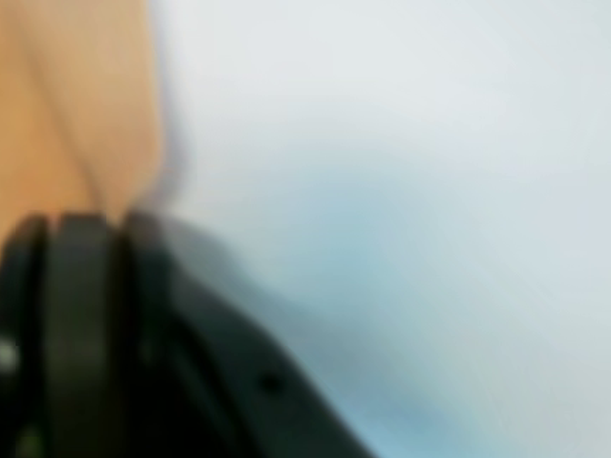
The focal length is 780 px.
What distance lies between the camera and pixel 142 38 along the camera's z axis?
12.7cm

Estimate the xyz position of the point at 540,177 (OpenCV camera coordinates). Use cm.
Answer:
(3.1, -0.7, 12.1)

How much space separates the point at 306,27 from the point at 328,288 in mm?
40

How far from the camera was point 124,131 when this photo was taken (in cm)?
12.2

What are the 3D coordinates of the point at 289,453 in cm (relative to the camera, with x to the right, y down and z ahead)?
(-0.2, 2.1, 7.2)

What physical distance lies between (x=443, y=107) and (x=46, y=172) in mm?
60

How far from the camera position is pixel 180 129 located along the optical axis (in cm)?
12.5

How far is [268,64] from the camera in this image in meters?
0.125

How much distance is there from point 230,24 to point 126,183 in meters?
0.029

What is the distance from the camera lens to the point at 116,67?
124 mm

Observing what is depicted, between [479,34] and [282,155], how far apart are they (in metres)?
0.031

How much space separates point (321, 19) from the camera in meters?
0.125

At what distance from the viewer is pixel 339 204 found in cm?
12.2

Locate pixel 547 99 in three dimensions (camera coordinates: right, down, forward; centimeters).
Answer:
(3.2, -1.7, 12.2)

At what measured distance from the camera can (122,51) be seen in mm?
125

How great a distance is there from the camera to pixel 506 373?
0.387ft
